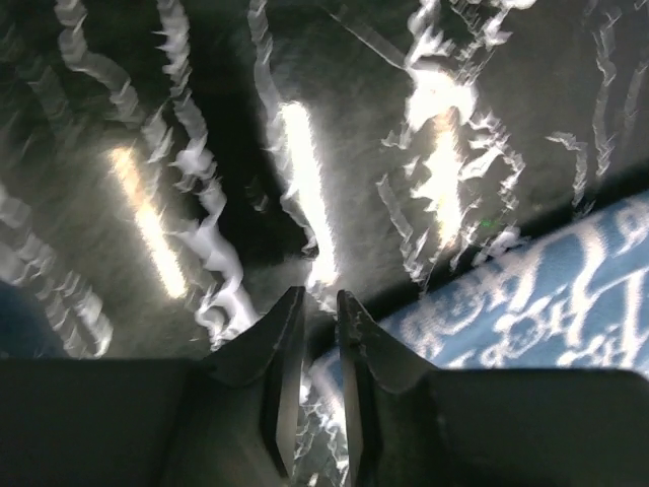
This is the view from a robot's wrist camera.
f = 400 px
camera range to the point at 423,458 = 3.3cm
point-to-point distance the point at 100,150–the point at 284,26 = 7.0cm
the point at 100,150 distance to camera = 12.5cm
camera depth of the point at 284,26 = 12.3cm
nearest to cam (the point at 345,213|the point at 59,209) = the point at 59,209
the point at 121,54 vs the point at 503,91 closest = the point at 121,54
